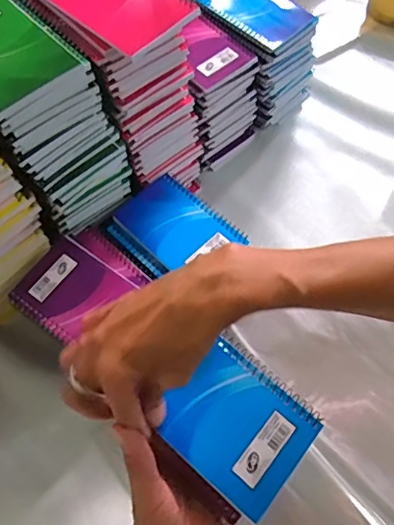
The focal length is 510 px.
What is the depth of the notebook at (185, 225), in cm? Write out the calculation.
Edge pixels: (107, 227), (248, 243)
Physical size ≈ 15.3 cm
Apparent size = sqrt((248 - 107)^2 + (243 - 227)^2) = 142 px
Depth = focal length * physical size / apparent size = 510 * 15.3 / 142 = 55.0 cm
